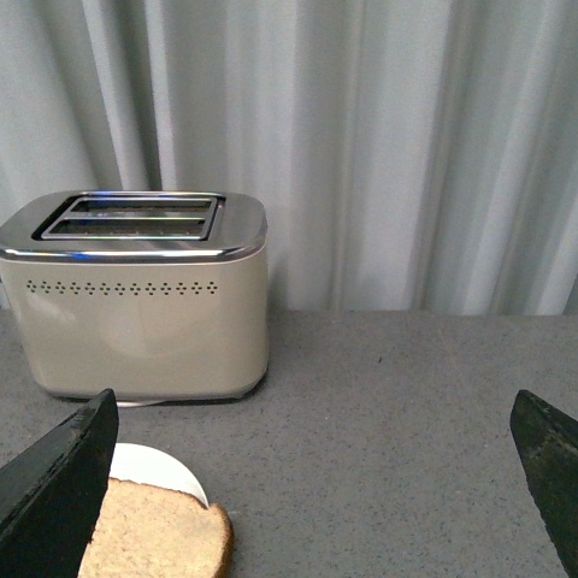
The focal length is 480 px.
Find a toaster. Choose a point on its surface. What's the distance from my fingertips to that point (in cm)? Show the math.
Where the fingertips would meet: pixel (303, 402), depth ≈ 10.0 cm
Toaster: pixel (137, 289), depth ≈ 41.8 cm
Ahead = object depth - fingertip depth = 41.8 - 10.0 = 31.8 cm
Right of the fingertips ≈ -11.9 cm
Down from the fingertips ≈ -2.7 cm
Straight-line distance = √(ahead² + right² + down²) = √(31.8² + (-11.9)² + (-2.7)²) = 34.1 cm
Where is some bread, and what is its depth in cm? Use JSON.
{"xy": [153, 532], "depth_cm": 35.5}
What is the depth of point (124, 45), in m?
0.520
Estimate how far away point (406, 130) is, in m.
0.541
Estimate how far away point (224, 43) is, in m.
0.540
